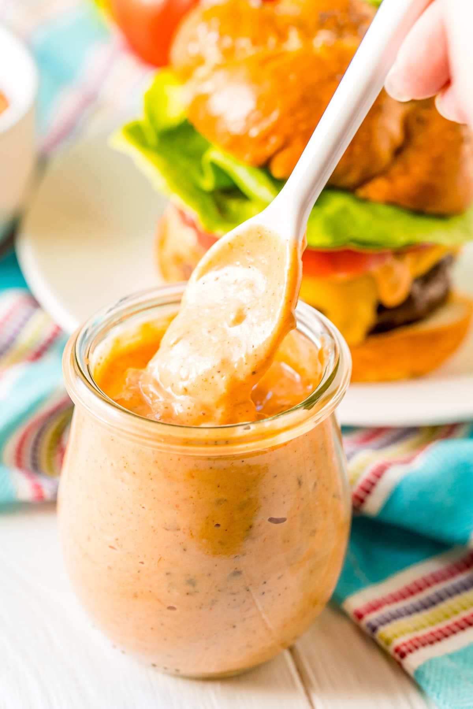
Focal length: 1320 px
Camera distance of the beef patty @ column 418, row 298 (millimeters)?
449
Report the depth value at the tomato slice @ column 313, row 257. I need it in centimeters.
42.9
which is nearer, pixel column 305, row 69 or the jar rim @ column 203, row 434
jar rim @ column 203, row 434
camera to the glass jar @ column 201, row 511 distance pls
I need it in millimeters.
299
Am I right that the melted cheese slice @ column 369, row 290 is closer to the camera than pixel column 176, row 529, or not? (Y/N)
N.
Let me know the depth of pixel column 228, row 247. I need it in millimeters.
309
